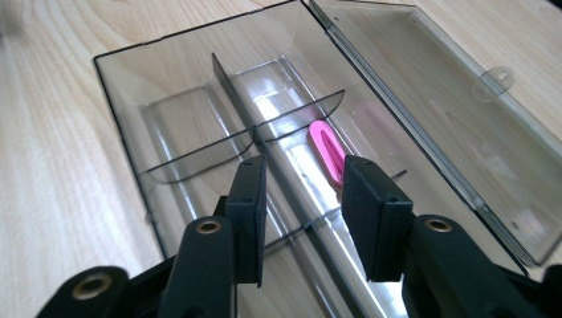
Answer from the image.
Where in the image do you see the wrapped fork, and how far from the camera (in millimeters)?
Can't see any wrapped fork.
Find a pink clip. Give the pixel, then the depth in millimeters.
(x=326, y=153), 177 mm
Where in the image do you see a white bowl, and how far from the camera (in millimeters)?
Not in this picture.
